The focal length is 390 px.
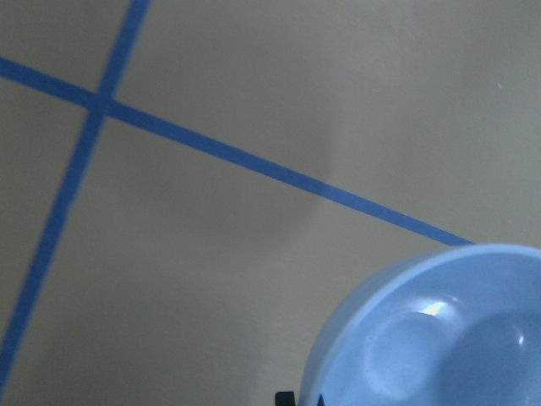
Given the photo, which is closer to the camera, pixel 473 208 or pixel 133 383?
pixel 133 383

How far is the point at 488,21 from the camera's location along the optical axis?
293mm

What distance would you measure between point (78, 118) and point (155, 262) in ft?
0.323

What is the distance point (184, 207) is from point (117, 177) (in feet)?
0.147

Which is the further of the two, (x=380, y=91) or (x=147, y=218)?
(x=380, y=91)

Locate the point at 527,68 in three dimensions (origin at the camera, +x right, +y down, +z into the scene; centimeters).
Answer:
(20.5, -10.8, 31.0)

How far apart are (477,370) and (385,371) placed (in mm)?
45

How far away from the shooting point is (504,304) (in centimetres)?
18.2

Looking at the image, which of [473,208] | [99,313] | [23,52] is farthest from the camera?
[473,208]

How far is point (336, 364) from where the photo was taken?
0.583 feet

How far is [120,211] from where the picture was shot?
24.3 cm

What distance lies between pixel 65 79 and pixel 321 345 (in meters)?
0.200

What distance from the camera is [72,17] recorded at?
22.0 cm

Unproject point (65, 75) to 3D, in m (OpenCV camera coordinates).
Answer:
(-0.117, -0.074, 0.224)

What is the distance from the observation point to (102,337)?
252mm

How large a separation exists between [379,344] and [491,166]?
0.666 feet

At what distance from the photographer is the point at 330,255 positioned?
0.942ft

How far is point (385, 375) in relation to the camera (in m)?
0.191

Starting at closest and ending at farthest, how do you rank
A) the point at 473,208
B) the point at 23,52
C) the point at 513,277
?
the point at 513,277 → the point at 23,52 → the point at 473,208

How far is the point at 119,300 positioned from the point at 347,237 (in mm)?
162

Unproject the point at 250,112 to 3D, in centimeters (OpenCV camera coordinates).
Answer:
(-1.3, -6.0, 25.5)

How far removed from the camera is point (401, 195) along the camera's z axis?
296mm

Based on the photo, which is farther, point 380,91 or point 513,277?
point 380,91
